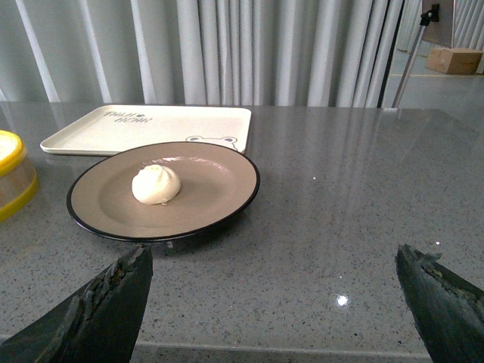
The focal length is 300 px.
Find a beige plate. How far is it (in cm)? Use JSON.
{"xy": [221, 179], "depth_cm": 40.5}
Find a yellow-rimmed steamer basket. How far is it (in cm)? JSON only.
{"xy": [19, 181], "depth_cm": 39.3}
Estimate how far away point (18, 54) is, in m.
0.793
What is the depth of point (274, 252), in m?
0.324
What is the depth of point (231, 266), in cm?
30.7
